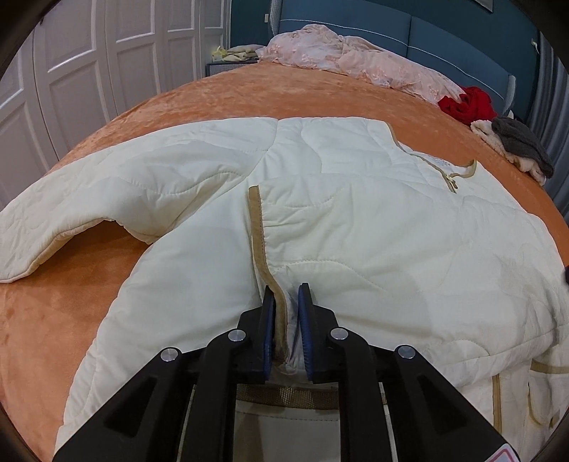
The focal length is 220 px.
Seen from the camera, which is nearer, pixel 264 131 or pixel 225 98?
pixel 264 131

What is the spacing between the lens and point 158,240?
116 millimetres

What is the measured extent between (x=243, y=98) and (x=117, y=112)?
89.9cm

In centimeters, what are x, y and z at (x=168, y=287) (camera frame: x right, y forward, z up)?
(-5.8, 9.6, -2.4)

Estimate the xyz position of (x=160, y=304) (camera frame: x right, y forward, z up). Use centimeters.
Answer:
(-6.0, 8.9, -3.1)

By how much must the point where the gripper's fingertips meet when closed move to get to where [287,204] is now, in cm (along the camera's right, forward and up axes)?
(0.2, 0.3, 5.6)

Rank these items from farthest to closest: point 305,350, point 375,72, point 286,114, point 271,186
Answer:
1. point 375,72
2. point 286,114
3. point 271,186
4. point 305,350

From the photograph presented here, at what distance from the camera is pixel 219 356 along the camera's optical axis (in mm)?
62

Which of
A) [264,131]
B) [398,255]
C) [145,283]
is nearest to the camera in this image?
[145,283]

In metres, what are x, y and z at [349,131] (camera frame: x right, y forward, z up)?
(0.075, 0.233, 0.128)

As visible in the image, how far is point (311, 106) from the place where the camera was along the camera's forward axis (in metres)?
0.369

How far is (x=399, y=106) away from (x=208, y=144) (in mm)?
633

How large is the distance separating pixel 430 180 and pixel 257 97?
1.203ft

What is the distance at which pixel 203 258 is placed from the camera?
0.361ft

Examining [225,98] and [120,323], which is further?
[225,98]

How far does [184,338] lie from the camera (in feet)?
0.271

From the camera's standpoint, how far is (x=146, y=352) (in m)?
0.073

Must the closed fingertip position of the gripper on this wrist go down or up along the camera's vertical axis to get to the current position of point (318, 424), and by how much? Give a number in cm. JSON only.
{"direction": "down", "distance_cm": 4.1}

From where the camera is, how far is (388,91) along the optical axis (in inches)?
27.69

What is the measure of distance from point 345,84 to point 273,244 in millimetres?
781

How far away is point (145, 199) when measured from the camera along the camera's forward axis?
10.6cm

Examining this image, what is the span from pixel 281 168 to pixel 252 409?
0.516 ft

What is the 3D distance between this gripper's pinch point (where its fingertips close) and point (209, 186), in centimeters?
8.6

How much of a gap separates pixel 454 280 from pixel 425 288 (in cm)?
2.8

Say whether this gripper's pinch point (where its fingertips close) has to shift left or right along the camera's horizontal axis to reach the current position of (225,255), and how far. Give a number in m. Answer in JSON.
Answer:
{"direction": "left", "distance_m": 0.032}

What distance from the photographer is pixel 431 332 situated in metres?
0.093

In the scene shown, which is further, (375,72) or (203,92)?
(375,72)
